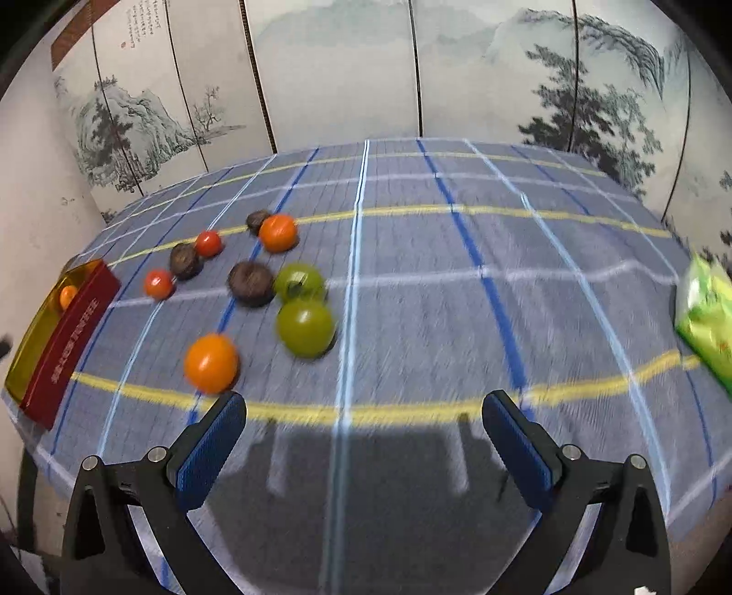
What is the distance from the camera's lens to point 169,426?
0.502ft

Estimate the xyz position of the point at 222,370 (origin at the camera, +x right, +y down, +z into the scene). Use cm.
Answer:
(-8.9, 3.7, 15.9)

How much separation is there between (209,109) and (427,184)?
1067mm

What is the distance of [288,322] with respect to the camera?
6.59 inches

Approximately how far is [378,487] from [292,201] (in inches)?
13.53

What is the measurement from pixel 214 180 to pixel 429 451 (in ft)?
2.07

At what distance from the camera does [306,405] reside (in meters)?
0.16

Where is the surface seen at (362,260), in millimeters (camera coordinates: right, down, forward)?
(-1, -45, 245)

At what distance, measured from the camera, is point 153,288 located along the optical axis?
23.3cm

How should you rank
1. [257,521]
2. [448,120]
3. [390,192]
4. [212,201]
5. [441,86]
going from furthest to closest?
[448,120] → [441,86] → [212,201] → [390,192] → [257,521]

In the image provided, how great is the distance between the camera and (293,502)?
122 mm

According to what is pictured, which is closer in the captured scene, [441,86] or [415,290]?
[415,290]

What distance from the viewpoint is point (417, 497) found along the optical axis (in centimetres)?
11.8

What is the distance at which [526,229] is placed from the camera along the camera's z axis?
0.844 feet

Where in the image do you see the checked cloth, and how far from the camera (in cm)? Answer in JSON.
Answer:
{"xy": [458, 283], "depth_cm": 21.3}

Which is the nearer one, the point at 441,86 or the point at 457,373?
the point at 457,373

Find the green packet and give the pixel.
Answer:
(707, 321)

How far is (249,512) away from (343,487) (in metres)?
0.06

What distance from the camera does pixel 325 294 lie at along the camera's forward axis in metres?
0.22
